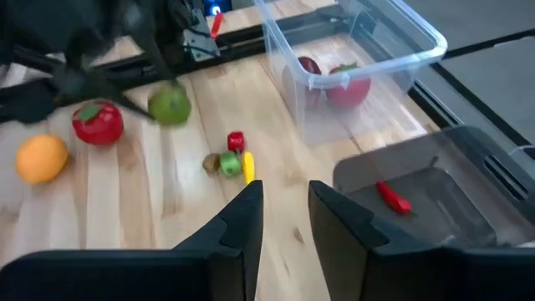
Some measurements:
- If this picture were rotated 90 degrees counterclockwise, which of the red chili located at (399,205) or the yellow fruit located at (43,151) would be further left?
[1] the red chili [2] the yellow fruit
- [2]
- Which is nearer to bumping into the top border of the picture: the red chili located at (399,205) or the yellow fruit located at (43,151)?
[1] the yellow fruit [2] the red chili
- [1]
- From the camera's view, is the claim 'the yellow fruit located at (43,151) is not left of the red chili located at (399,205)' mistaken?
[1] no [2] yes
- [2]
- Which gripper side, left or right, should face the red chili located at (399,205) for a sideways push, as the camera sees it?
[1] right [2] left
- [1]
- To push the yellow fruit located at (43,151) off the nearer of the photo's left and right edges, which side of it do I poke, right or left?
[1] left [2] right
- [2]
